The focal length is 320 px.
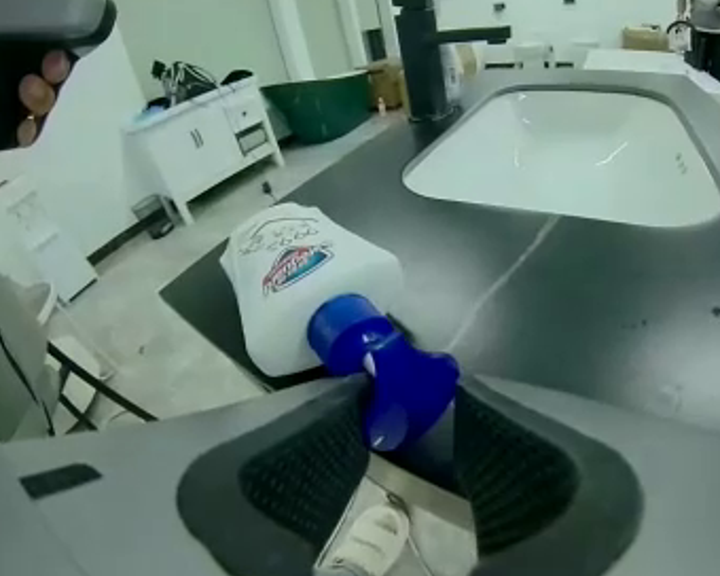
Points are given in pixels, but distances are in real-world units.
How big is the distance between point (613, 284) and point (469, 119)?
14.20 inches

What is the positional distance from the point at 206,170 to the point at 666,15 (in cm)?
575.4

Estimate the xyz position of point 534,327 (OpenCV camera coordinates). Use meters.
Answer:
(0.081, 0.021, 0.139)

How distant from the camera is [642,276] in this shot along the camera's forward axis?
0.135 meters

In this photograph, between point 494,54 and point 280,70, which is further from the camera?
point 494,54

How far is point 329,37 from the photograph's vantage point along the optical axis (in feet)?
10.474

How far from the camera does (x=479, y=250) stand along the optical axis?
0.616 feet

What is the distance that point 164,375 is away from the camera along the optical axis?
4.322 ft

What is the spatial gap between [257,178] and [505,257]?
287.4 cm

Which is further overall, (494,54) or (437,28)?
(494,54)

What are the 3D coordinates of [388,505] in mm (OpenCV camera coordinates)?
(55, 544, 755)

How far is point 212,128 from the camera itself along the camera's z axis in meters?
2.213

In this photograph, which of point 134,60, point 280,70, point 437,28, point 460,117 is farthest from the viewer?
point 280,70

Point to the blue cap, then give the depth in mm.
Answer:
(386, 373), 114 mm

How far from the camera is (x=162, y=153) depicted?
2024mm

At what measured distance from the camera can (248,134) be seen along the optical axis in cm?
245.0

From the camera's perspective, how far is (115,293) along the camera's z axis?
1.901 meters

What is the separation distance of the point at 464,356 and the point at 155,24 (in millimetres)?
3429
